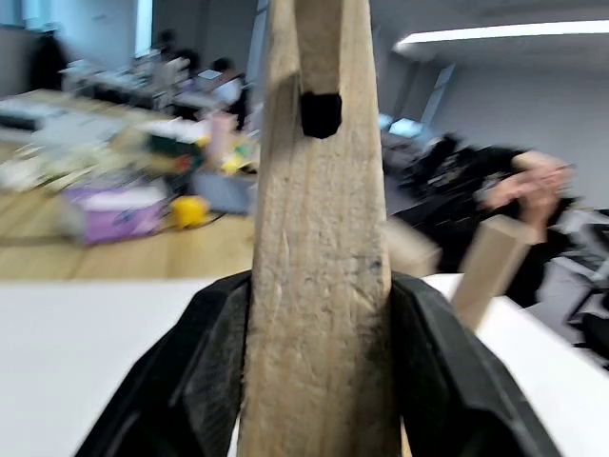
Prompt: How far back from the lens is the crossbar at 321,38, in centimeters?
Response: 7.1cm

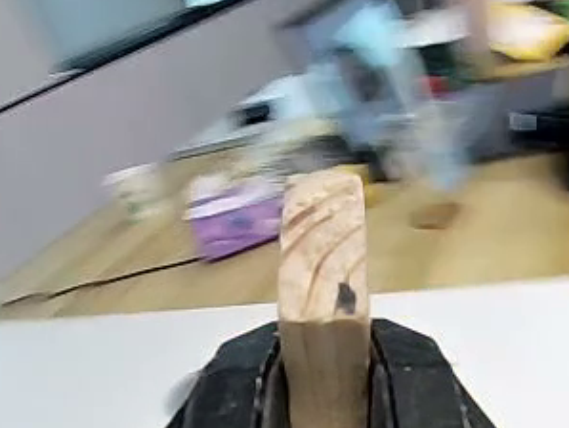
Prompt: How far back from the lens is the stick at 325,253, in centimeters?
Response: 8.5cm

